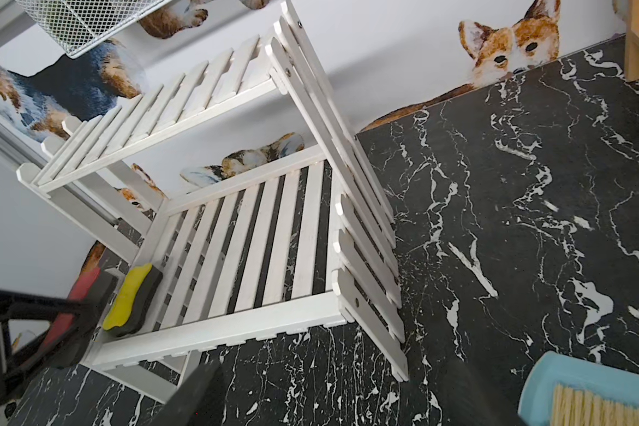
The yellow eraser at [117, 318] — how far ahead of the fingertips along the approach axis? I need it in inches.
8.7 inches
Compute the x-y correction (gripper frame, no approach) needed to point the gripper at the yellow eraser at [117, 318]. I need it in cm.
left 23.6 centimetres, down 21.9 centimetres
